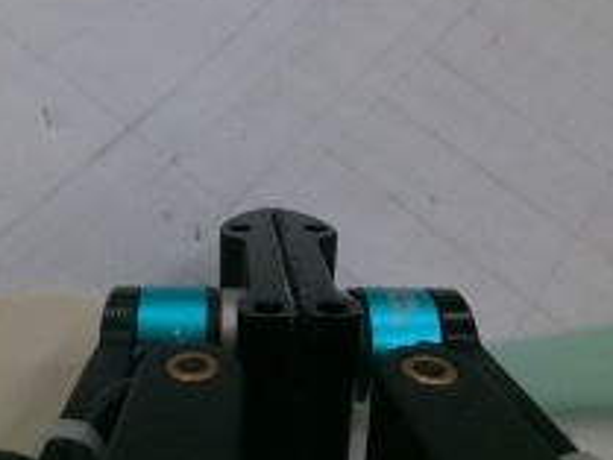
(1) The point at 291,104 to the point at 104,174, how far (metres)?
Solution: 0.042
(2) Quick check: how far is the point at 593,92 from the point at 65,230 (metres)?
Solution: 0.122
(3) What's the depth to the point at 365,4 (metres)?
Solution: 0.154
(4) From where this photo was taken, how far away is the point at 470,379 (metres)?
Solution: 0.070
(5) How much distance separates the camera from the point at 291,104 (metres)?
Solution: 0.134
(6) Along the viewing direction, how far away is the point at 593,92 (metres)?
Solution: 0.156
